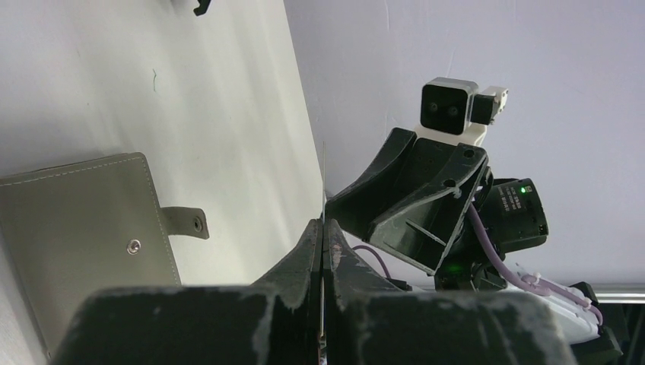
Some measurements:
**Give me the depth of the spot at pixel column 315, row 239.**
11.2 centimeters

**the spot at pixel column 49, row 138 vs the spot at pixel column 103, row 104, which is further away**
the spot at pixel column 103, row 104

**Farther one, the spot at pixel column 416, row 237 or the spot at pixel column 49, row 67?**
the spot at pixel column 416, row 237

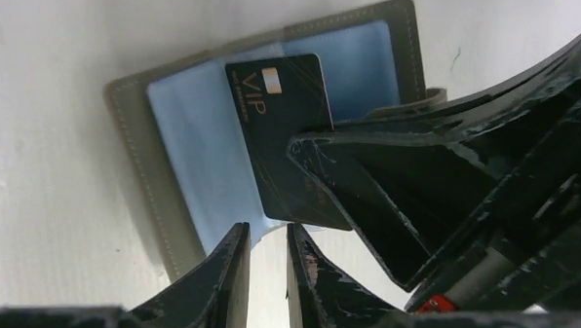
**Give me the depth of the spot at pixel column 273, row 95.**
19.3 centimeters

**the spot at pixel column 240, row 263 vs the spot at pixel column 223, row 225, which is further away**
the spot at pixel column 223, row 225

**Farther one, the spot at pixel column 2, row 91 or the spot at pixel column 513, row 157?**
the spot at pixel column 2, row 91

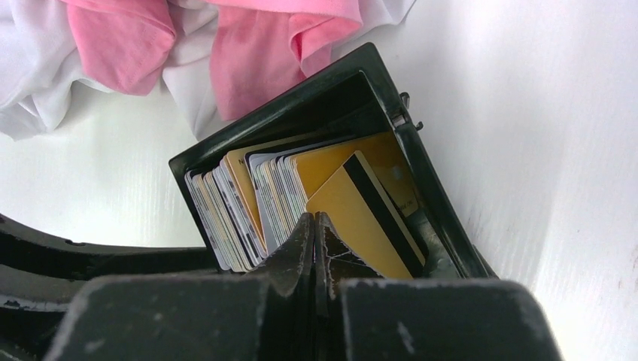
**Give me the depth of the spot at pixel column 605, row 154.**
18.8 centimeters

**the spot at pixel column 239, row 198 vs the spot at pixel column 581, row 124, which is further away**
the spot at pixel column 581, row 124

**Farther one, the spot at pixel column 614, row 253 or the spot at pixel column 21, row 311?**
the spot at pixel column 614, row 253

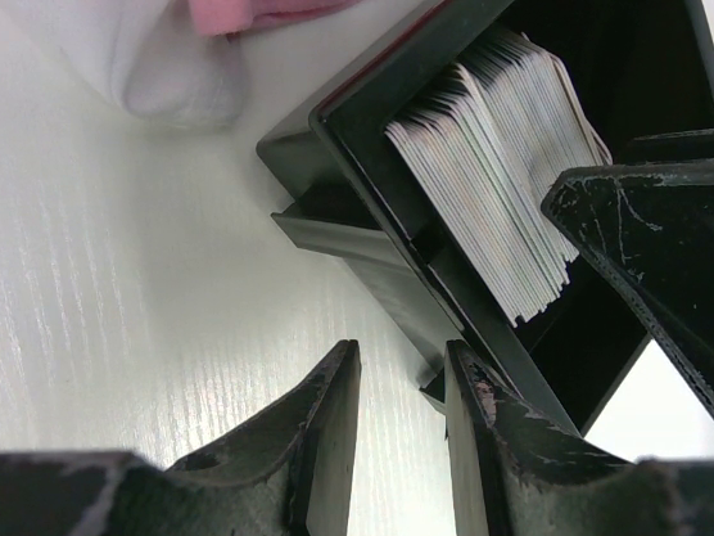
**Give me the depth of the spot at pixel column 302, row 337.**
18.6 centimeters

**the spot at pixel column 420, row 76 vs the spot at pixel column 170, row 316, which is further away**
the spot at pixel column 170, row 316

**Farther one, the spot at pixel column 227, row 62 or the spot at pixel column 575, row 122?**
the spot at pixel column 227, row 62

